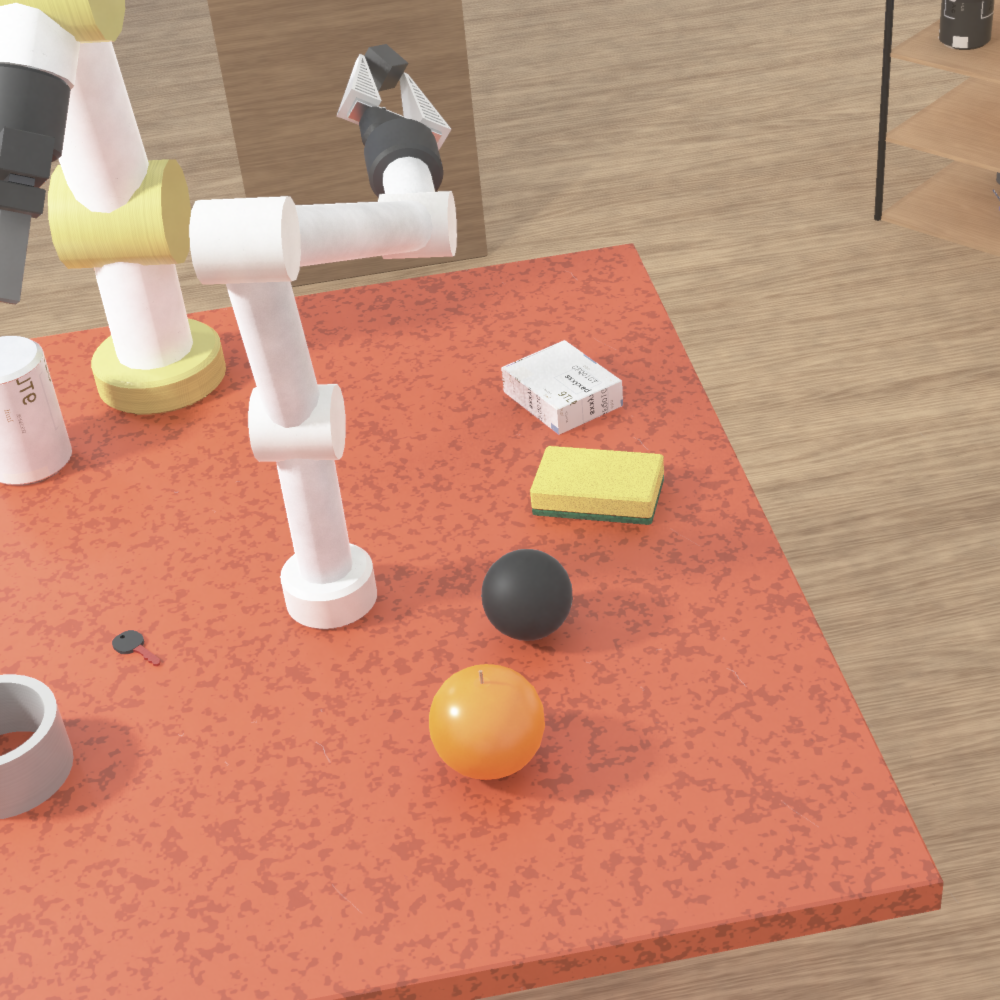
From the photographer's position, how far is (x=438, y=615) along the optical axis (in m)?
1.266

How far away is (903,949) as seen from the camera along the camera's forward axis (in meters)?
1.725

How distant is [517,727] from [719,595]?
23.9 centimetres

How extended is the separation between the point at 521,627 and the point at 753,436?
131.7cm

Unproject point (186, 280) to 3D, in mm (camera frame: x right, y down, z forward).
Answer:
(-554, -388, 2973)

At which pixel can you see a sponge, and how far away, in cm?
(598, 485), 133.5 cm

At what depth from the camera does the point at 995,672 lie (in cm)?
202.9

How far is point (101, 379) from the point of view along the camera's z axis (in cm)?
151.5

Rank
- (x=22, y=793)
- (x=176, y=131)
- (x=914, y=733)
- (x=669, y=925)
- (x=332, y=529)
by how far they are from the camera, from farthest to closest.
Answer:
(x=176, y=131)
(x=914, y=733)
(x=332, y=529)
(x=22, y=793)
(x=669, y=925)

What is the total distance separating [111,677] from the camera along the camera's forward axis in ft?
4.078

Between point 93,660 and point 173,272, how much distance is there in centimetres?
39.5

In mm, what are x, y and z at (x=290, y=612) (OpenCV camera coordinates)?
(-158, 85, 1272)

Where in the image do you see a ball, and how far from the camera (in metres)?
(527, 594), 1.192 metres

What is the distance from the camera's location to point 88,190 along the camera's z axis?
4.590ft

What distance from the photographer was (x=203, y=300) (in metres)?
2.912

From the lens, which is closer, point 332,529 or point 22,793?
point 22,793

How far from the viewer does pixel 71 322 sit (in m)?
2.891

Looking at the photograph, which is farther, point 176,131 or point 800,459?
point 176,131

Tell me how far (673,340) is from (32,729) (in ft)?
2.212
